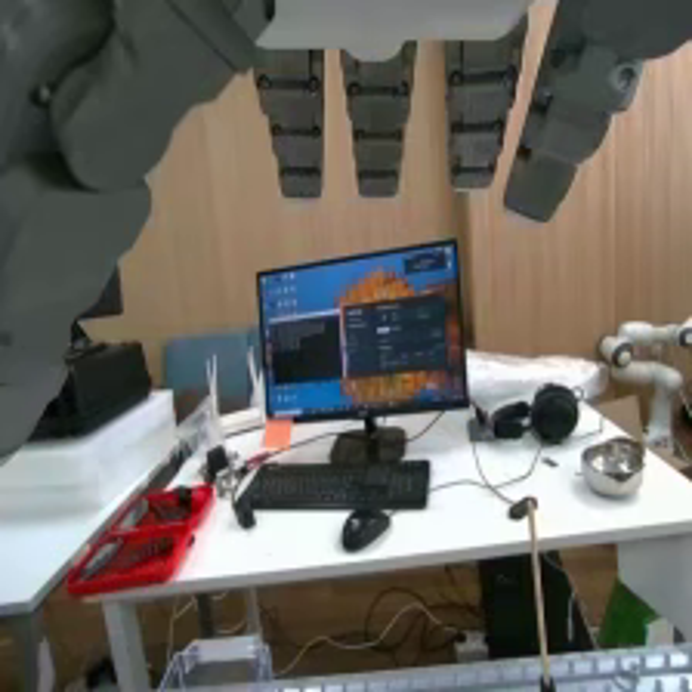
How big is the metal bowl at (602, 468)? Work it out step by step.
True span ≈ 10.9 cm
Edges: (582, 468), (641, 468)
Apparent span = 641 - 582 = 59 px
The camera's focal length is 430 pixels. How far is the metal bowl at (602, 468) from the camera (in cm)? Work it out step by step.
Distance from the camera = focal length * true span / apparent span = 430 * 10.9 / 59 = 79.4 cm
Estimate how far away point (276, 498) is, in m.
0.984
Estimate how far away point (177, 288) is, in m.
2.919
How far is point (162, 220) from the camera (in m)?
2.874
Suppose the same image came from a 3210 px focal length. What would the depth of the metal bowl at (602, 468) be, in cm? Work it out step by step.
Distance from the camera = focal length * true span / apparent span = 3210 * 10.9 / 59 = 593.0 cm
